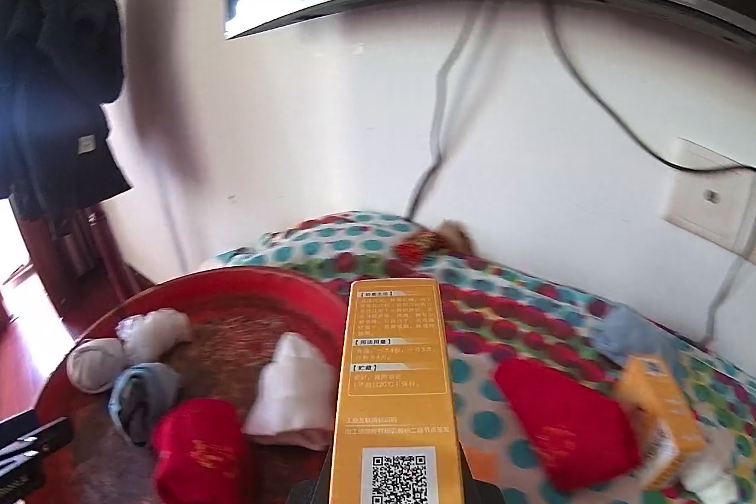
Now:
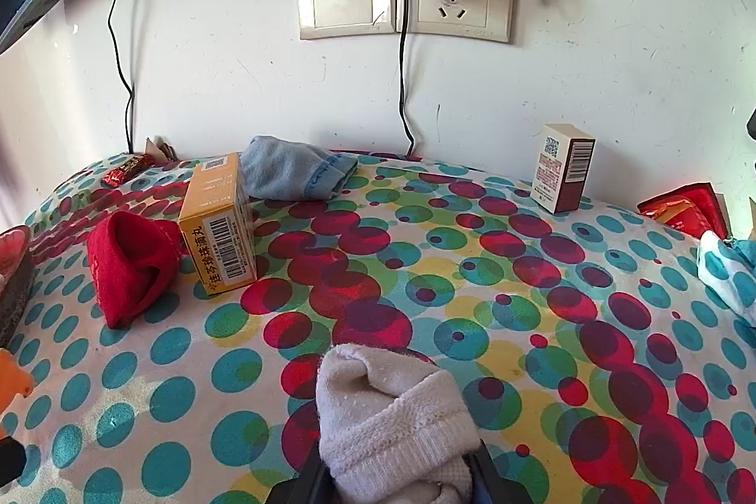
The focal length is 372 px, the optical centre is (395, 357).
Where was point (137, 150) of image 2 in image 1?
[424, 223]
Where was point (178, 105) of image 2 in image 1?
[501, 206]
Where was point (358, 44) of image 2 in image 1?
[703, 245]
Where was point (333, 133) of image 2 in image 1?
[655, 305]
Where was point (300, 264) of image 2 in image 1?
hidden
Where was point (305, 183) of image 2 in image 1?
hidden
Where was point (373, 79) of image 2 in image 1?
[702, 278]
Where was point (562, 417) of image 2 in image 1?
out of view
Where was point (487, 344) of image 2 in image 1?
out of view
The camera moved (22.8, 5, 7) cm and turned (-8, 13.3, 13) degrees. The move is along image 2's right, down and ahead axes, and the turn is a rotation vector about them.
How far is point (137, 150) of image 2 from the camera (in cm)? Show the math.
Same point in image 1: (424, 223)
Lens distortion: too large to triangulate
Depth ≈ 34.9 cm
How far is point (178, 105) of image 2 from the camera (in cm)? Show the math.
Same point in image 1: (501, 206)
Lens distortion: too large to triangulate
Depth ≈ 29.1 cm
